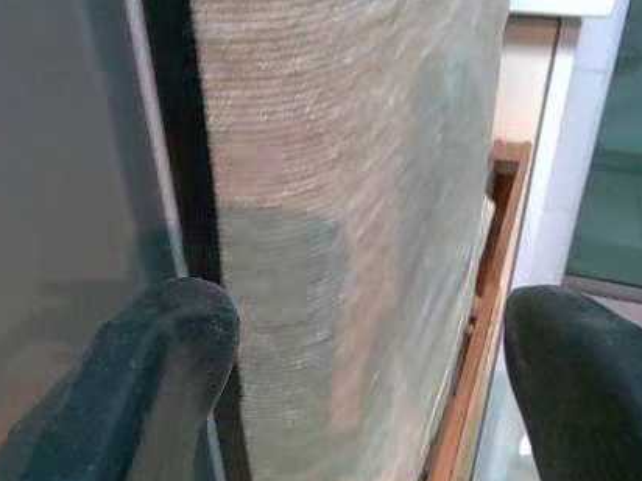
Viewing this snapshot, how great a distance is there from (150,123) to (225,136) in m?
0.013

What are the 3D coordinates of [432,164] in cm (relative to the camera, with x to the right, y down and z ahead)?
(3.7, -2.5, 21.3)

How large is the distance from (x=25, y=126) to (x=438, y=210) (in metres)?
0.157

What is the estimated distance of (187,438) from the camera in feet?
0.276

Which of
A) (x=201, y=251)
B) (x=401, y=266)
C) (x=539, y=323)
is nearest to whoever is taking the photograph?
(x=539, y=323)

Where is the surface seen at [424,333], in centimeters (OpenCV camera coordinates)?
(4.1, 3.7, 25.1)

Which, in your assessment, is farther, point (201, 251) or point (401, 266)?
point (401, 266)

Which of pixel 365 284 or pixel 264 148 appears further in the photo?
pixel 365 284

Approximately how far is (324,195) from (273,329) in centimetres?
3.2

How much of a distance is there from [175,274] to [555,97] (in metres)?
0.574

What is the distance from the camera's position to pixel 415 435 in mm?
254

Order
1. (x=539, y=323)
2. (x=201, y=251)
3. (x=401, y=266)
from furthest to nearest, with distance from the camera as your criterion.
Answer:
(x=401, y=266)
(x=201, y=251)
(x=539, y=323)

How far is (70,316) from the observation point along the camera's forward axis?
14.9 cm

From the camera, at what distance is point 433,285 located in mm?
256

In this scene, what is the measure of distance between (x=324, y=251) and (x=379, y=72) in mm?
41

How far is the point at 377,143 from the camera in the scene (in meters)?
0.148

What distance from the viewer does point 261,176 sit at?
0.119 m

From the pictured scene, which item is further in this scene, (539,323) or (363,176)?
(363,176)

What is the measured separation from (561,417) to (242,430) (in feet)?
0.310

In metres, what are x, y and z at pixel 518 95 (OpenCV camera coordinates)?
(0.195, -0.143, 0.628)

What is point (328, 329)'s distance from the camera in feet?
0.491

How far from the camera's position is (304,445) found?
0.166 metres

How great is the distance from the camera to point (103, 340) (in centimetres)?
7.4
